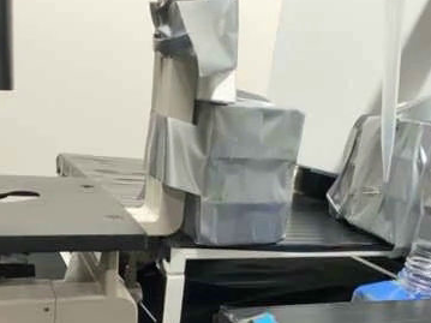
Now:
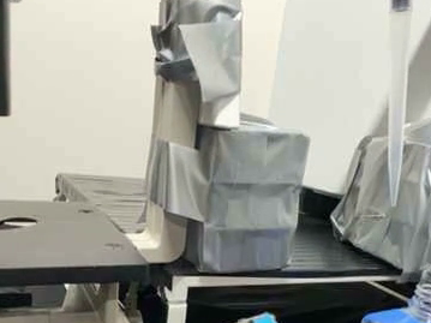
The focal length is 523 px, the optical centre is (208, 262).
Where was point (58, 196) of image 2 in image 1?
[59, 175]
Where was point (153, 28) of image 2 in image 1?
[151, 4]
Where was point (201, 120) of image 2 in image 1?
[198, 95]
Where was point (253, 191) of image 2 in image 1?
[249, 166]
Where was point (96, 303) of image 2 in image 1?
[97, 273]
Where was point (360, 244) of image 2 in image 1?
[355, 220]
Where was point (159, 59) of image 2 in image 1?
[157, 35]
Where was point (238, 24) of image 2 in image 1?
[234, 1]
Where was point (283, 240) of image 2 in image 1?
[279, 215]
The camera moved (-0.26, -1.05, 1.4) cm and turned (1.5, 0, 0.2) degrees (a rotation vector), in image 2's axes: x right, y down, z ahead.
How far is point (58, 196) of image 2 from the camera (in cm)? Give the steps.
In image 1: (59, 175)
Lens distortion: small
Without the rotation = (59, 175) rotated by (-1.5, 0, -0.2) degrees = (59, 190)
Parallax in y = 190 − 196 = -6 px, too small to triangulate
Depth ≈ 83.5 cm
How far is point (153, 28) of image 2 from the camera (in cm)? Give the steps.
In image 1: (151, 4)
Lens distortion: small
Without the rotation = (151, 4) rotated by (-1.5, 0, -0.2) degrees = (151, 21)
Parallax in y = 21 − 28 = -7 px, too small to triangulate
Depth ≈ 37.4 cm
